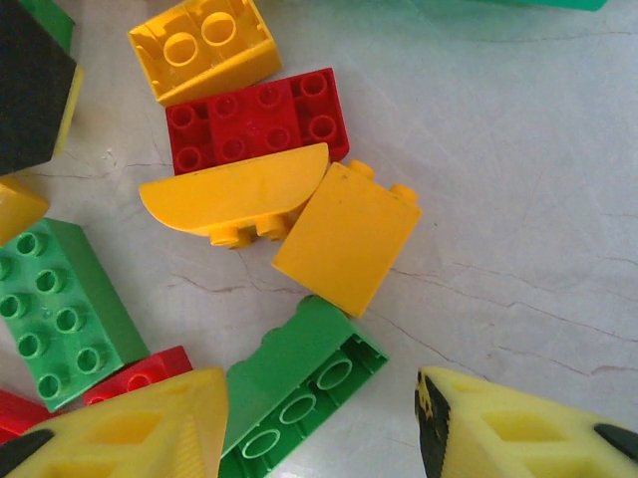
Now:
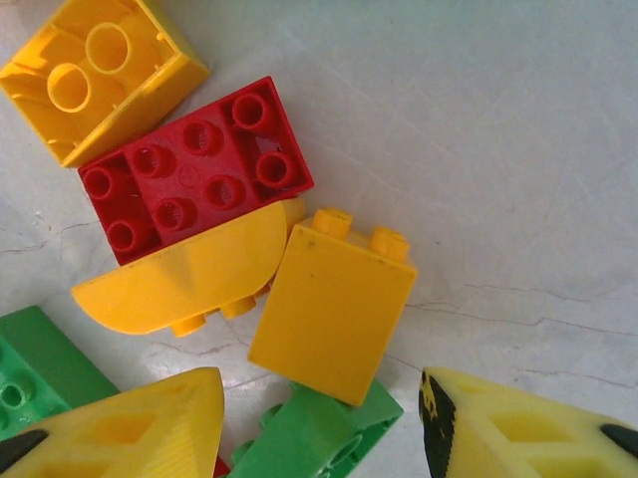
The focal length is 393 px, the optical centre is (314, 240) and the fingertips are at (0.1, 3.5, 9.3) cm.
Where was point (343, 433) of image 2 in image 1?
[340, 334]
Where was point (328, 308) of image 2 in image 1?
[348, 229]
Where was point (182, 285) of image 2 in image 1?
[232, 194]
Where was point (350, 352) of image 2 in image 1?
[359, 268]
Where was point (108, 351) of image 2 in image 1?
[131, 276]
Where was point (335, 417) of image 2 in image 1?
[335, 323]
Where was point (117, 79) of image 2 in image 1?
[217, 51]
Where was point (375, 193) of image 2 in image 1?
[391, 178]
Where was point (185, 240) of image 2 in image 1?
[246, 159]
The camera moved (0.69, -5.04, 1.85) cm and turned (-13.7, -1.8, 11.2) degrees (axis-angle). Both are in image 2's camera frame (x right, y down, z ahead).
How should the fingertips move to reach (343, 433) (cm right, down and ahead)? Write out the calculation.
In image 1: (340, 334)
Lens distortion: small
Without the rotation = (340, 334) rotated by (13.7, 1.8, -11.2) degrees = (360, 231)
Parallax in y = 231 - 433 = -202 px
Pixels from centre = 231 - 240 = -9 px
Depth = (focal length * move down - pixels from centre * move ahead) / parallax = (393 * (-5.04) - (-9) * 1.85) / (-202) = (-1980.72 - (-16.65)) / (-202) = -1964.07 / (-202) = 9.7 cm
Right of the camera = (x - centre x) * depth / focal length = (343 - 314) * 9.7 / 393 = 0.7 cm
Down from the camera = (y - centre y) * depth / focal length = (433 - 240) * 9.7 / 393 = 4.8 cm
Offset = (right, down, depth) - fingertips = (0.7, 4.8, 9.7) - (0.1, 3.5, 9.3) = (0.6, 1.3, 0.4) cm
Between the fingers? maybe
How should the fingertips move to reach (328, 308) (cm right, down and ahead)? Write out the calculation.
In image 1: (348, 229)
Lens distortion: small
Without the rotation = (348, 229) rotated by (13.7, 1.8, -11.2) degrees = (350, 125)
Parallax in y = 125 - 308 = -183 px
Pixels from centre = 125 - 240 = -115 px
Depth = (focal length * move down - pixels from centre * move ahead) / parallax = (393 * (-5.04) - (-115) * 1.85) / (-183) = (-1980.72 - (-212.75)) / (-183) = -1767.97 / (-183) = 9.7 cm
Right of the camera = (x - centre x) * depth / focal length = (328 - 314) * 9.7 / 393 = 0.3 cm
Down from the camera = (y - centre y) * depth / focal length = (308 - 240) * 9.7 / 393 = 1.7 cm
Offset = (right, down, depth) - fingertips = (0.3, 1.7, 9.7) - (0.1, 3.5, 9.3) = (0.2, -1.8, 0.4) cm
Between the fingers? maybe
